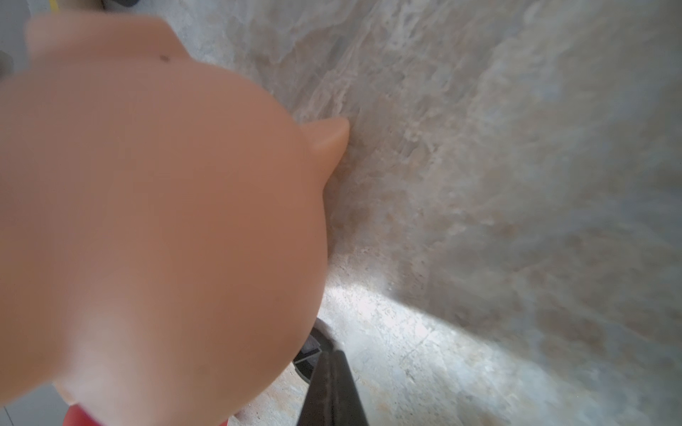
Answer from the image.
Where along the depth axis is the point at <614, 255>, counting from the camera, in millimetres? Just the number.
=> 68
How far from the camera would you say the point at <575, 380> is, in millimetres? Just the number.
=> 79
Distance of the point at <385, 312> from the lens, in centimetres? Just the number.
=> 11.5
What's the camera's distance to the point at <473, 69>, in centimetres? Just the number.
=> 7.7
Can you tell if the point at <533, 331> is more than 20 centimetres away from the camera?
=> no
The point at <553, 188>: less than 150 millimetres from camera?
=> yes
